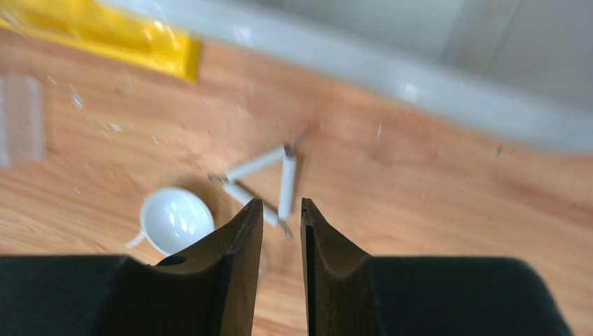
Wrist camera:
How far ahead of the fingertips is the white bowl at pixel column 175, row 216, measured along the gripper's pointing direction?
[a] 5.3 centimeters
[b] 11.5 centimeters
a
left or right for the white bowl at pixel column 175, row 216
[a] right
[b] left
b
